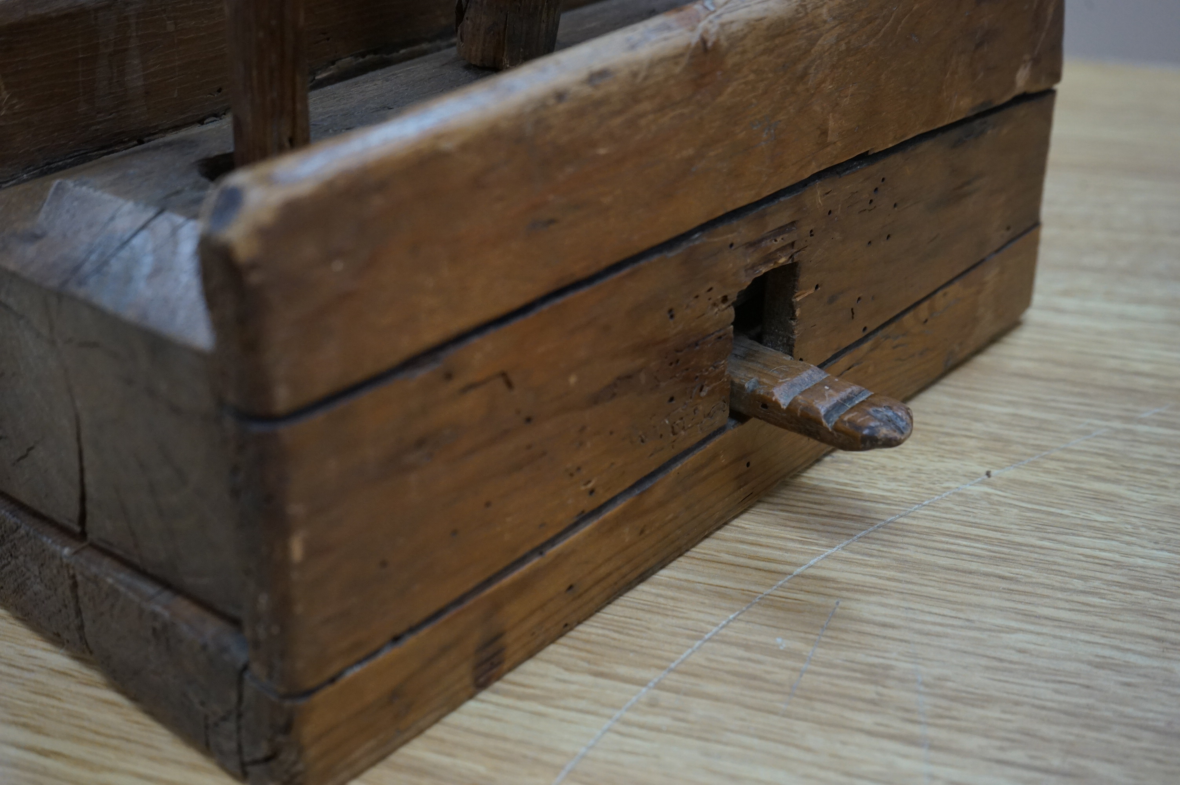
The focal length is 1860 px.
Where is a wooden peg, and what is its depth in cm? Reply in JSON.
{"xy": [812, 400], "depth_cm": 43.7}
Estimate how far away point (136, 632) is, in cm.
40.0
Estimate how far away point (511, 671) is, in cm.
41.8
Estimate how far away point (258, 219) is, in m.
0.34
